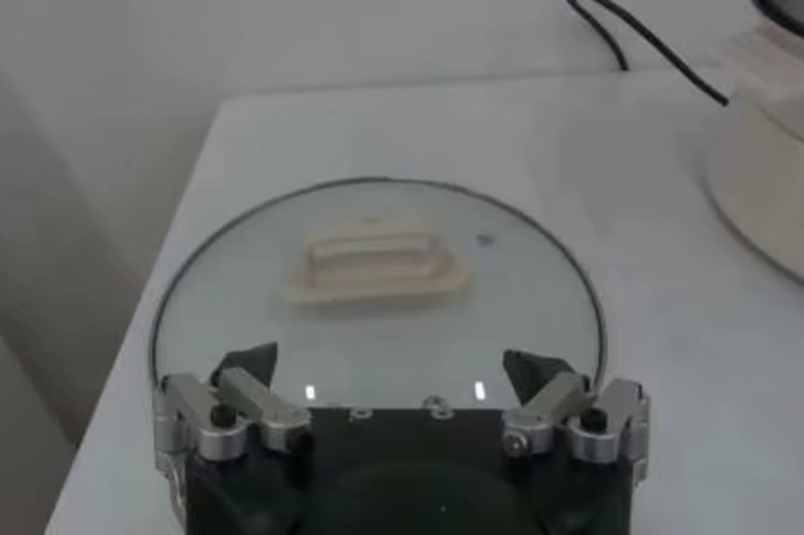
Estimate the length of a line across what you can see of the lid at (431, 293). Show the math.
Real size ≈ 28.0 cm
Edge pixels: (171, 287), (595, 298)
Apparent size = √((595 − 171)² + (298 − 287)²) = 424 px
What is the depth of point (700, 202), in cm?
43.6
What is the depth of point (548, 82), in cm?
61.4
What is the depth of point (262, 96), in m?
0.617
